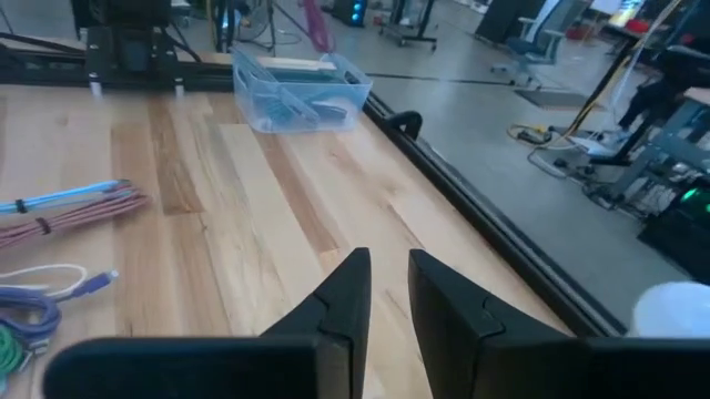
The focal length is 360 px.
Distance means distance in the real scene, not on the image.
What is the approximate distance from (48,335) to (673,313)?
1.353 feet

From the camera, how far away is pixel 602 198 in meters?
2.608

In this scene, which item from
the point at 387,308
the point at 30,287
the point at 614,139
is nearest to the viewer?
the point at 30,287

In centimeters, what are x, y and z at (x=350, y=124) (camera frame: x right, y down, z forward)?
(-0.8, -12.8, 60.0)

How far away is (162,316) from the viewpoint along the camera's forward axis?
0.280 meters

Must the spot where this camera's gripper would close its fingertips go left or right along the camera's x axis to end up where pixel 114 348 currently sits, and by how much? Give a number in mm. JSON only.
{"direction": "left", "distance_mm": 34}

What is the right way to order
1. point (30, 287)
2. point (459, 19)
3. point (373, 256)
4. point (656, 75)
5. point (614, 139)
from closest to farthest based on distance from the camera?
point (30, 287) < point (373, 256) < point (656, 75) < point (614, 139) < point (459, 19)

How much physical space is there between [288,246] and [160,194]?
150mm

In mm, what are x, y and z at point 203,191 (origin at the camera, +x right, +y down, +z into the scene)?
(-169, -12, 403)

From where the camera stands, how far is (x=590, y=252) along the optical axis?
208.1 centimetres

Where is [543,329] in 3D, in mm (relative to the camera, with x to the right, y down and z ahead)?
(32, 22, 61)

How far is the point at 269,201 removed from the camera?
1.368 feet

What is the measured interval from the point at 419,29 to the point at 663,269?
12.888 feet

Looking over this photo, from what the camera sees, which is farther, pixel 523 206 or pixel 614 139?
pixel 614 139

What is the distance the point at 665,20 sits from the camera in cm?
237.4

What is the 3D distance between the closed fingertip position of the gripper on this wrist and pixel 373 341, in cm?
22.5

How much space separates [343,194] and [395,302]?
164 mm

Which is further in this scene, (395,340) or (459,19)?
(459,19)

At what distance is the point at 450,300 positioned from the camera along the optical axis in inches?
2.80

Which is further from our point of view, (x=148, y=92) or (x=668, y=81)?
(x=668, y=81)

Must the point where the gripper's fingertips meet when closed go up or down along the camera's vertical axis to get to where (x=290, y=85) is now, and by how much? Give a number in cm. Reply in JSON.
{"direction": "up", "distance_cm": 17.9}

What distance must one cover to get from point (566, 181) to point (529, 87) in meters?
2.149

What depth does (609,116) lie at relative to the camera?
3.163 meters

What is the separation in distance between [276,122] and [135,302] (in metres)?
0.319

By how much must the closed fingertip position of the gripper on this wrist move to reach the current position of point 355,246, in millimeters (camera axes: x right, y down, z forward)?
(-10, 31, 286)

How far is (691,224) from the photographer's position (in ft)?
6.965

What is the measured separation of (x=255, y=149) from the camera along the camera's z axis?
493mm
